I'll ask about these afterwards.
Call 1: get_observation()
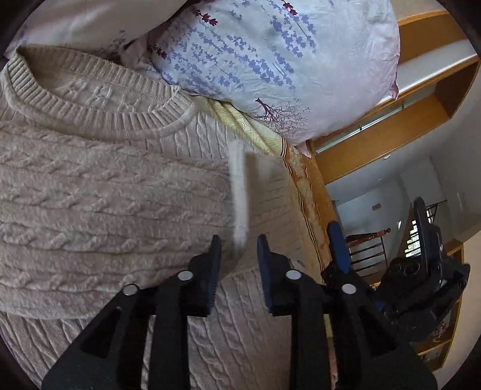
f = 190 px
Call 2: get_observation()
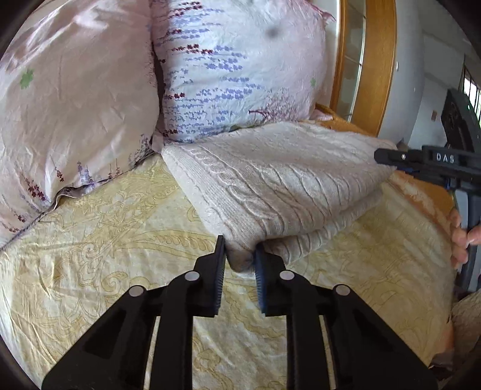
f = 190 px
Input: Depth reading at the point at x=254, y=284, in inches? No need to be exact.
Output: It's 5 in away.
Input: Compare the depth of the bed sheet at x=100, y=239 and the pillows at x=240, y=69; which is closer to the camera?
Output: It's the bed sheet.
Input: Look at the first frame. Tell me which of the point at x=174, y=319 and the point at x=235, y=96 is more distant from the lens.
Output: The more distant is the point at x=235, y=96.
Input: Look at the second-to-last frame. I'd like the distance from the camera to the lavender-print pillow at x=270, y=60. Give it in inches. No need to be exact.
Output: The camera is 7 in from the lavender-print pillow at x=270, y=60.
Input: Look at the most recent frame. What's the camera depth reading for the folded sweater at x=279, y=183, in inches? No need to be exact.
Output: The camera is 6 in from the folded sweater at x=279, y=183.
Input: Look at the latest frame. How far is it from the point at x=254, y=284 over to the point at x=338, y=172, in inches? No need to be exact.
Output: Around 5 in.
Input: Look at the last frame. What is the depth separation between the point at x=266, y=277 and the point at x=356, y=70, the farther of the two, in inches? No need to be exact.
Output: The gap is 38 in.
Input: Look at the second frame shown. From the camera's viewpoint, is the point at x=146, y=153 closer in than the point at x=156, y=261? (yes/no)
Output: No.
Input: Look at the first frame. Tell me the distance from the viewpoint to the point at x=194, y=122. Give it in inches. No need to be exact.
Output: 7 in.
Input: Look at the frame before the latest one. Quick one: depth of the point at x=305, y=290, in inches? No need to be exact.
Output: Estimated at 3 in.
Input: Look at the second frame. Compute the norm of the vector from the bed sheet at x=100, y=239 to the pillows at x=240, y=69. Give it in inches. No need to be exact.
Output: They're about 13 in apart.
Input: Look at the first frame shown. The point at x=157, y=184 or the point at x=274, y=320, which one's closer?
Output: That's the point at x=157, y=184.
